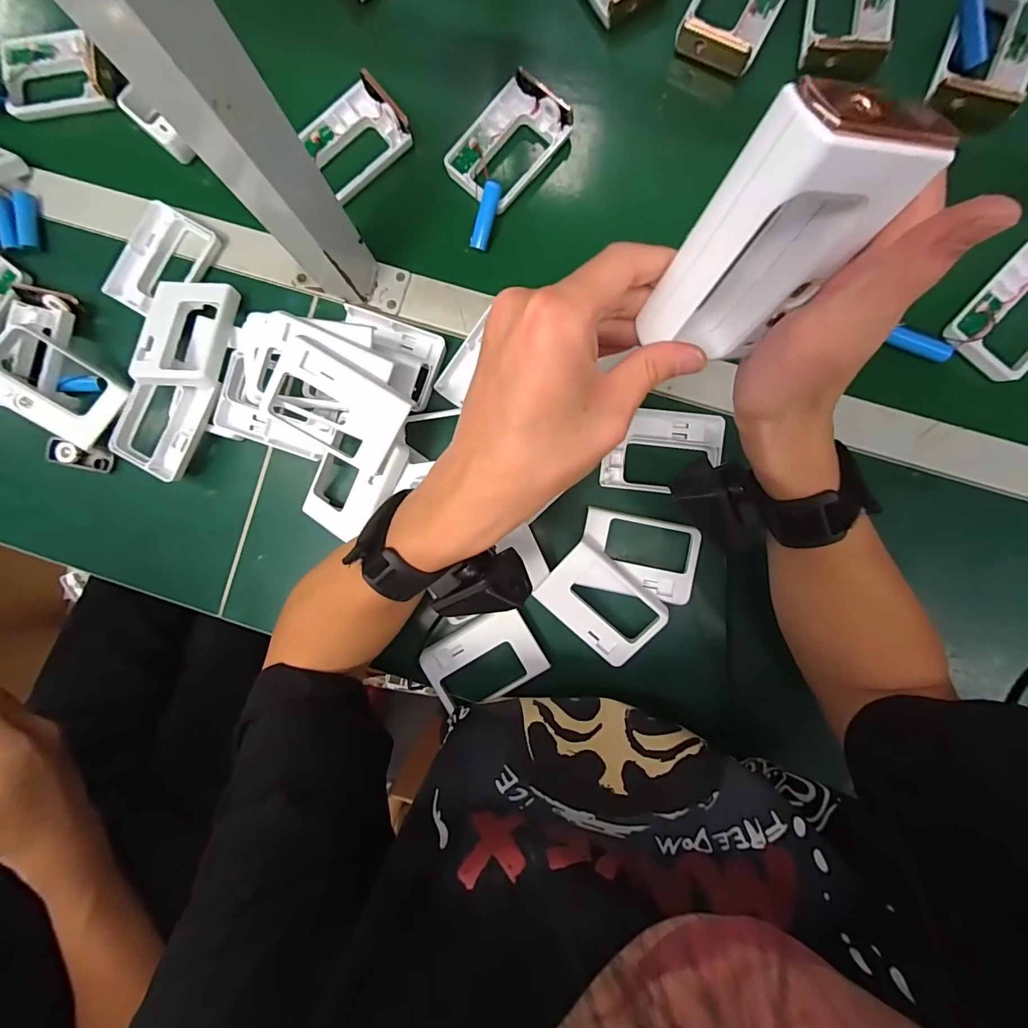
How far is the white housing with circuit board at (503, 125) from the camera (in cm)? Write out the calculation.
Edges: (552, 91), (467, 193)
True size ≈ 11.3 cm
Size in pixels = sqrt((552 - 467)^2 + (193 - 91)^2) = 133 px
Focal length ≈ 450 px
Distance from the camera = focal length * true size / size in pixels = 450 * 11.3 / 133 = 38.2 cm
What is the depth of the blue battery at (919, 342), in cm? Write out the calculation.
Edges: (890, 333), (951, 356)
True size ≈ 5.3 cm
Size in pixels = sqrt((951 - 890)^2 + (356 - 333)^2) = 65 px
Distance from the camera = focal length * true size / size in pixels = 450 * 5.3 / 65 = 36.7 cm
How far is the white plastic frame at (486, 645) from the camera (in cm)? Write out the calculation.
Edges: (432, 687), (530, 630)
True size ≈ 9.4 cm
Size in pixels = sqrt((530 - 432)^2 + (687 - 630)^2) = 113 px
Distance from the camera = focal length * true size / size in pixels = 450 * 9.4 / 113 = 37.4 cm
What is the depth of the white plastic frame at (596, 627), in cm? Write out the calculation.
Edges: (557, 565), (646, 643)
True size ≈ 9.5 cm
Size in pixels = sqrt((646 - 557)^2 + (643 - 565)^2) = 118 px
Distance from the camera = focal length * true size / size in pixels = 450 * 9.5 / 118 = 36.2 cm
